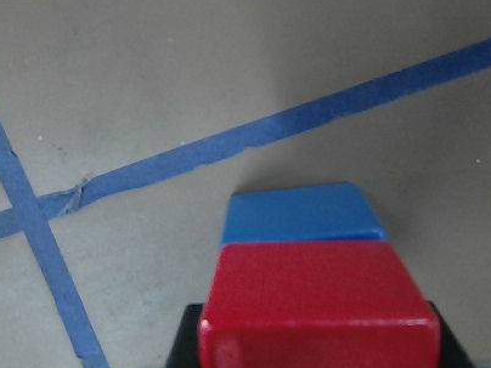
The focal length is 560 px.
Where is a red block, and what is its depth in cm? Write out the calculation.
Location: (319, 329)
Edge pixels: (199, 330), (438, 330)
Apparent size = 438 - 199 = 239 px
Actual size ≈ 5.2 cm
Depth = focal length × actual size / apparent size = 560 × 5.2 / 239 = 12.2 cm
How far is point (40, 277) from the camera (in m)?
0.219
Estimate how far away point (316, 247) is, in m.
0.159
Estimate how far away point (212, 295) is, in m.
0.132
